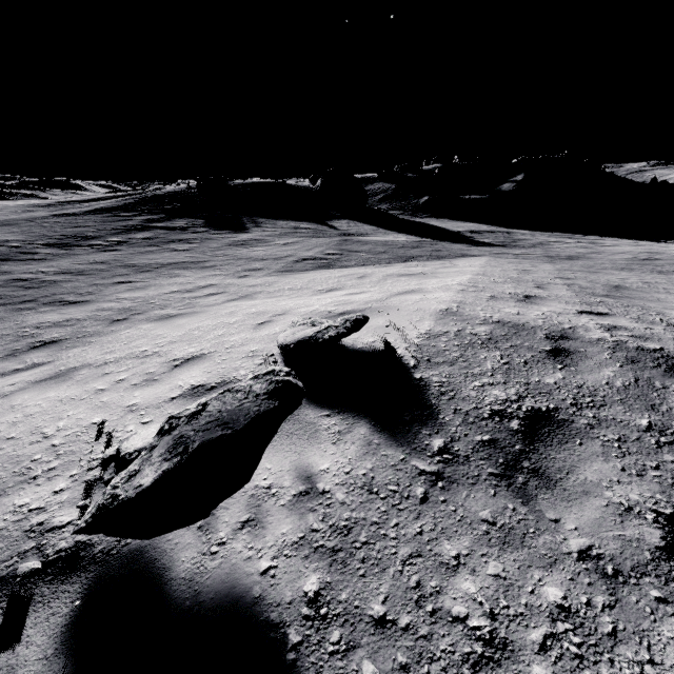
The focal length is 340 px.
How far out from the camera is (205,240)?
663 inches

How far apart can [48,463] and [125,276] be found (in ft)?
33.4

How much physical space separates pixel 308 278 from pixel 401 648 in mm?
8672

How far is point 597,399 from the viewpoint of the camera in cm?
303

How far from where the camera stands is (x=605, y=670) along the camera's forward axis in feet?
4.80

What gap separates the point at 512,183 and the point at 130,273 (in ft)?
245

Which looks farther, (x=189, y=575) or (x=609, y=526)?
(x=609, y=526)

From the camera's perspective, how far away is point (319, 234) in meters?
18.7

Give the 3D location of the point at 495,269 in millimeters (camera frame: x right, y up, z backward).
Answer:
(4391, 1882, -9336)

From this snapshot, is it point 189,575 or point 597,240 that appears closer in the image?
point 189,575

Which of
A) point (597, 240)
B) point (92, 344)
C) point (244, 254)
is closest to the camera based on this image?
point (92, 344)

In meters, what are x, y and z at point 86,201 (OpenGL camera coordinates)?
(-26.83, 14.52, -36.16)

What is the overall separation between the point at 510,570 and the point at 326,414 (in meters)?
1.65

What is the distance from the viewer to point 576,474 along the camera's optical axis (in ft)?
7.67

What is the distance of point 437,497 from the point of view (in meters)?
2.19

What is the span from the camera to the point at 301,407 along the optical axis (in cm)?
314

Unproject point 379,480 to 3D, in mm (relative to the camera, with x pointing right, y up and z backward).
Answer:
(291, -981, -2299)

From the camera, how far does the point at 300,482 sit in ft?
7.64

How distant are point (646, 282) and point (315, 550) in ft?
37.9

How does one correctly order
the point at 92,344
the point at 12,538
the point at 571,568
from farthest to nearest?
the point at 92,344
the point at 12,538
the point at 571,568

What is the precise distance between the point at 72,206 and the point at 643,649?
3643cm

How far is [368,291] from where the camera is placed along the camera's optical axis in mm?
7203
